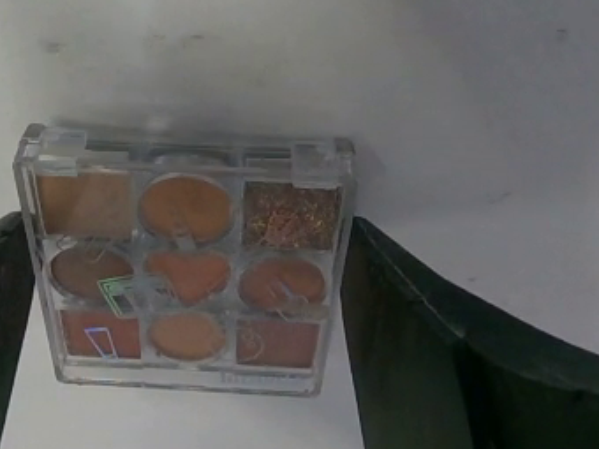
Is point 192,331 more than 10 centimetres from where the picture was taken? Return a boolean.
true
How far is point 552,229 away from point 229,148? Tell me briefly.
The straight-line distance between point 552,229 and point 229,148 is 7.0 centimetres.
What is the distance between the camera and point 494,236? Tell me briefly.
Seen from the camera, point 494,236 lies at a depth of 15.4 centimetres.
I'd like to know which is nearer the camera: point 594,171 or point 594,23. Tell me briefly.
Of point 594,171 and point 594,23, the one in front from the camera's view is point 594,23.
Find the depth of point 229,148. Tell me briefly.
The distance between the lens and point 229,148 is 13.3 centimetres.
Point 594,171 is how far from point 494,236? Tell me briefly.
Measured in 3D, the distance from point 494,236 to point 594,171 is 2.4 centimetres.
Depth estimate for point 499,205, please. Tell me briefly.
From where the picture was taken, point 499,205 is about 14.8 centimetres away.
